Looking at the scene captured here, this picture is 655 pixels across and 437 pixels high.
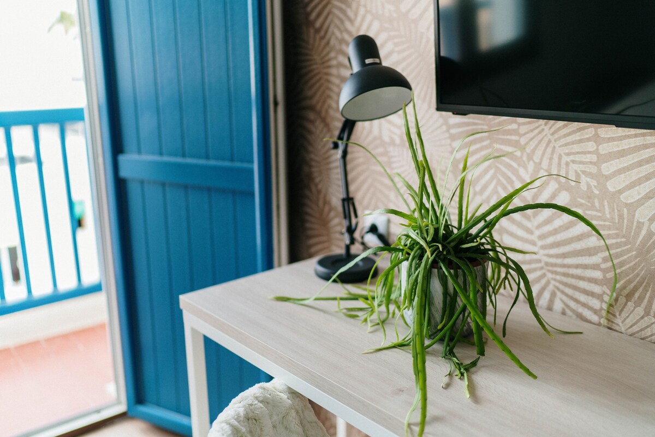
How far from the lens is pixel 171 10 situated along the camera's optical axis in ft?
6.05

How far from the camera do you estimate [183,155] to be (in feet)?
6.37

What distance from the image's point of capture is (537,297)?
1.34 metres

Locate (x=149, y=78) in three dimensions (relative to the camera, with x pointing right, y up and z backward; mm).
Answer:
(-620, 488, -1974)

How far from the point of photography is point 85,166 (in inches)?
139

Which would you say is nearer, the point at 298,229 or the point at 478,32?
the point at 478,32

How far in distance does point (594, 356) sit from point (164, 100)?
153 centimetres

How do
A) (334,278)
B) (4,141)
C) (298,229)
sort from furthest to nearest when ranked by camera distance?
1. (4,141)
2. (298,229)
3. (334,278)

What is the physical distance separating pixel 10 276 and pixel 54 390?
3.26ft

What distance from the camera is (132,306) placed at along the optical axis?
226 centimetres

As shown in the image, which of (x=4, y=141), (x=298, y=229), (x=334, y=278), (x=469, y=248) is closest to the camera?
(x=469, y=248)

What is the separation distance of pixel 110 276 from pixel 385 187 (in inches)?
49.6

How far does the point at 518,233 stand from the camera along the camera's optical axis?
134cm

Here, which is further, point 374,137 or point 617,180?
point 374,137

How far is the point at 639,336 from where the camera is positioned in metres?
1.17

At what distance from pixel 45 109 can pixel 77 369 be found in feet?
4.91

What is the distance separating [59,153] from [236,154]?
2.12 metres

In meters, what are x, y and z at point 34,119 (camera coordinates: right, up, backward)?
(-1.67, 0.57, -3.23)

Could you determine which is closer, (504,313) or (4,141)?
(504,313)

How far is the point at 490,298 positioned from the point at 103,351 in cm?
245

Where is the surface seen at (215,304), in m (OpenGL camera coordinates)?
(-0.26, -0.20, -1.34)

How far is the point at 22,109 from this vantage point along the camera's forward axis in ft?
10.4

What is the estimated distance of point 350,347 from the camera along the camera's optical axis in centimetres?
111
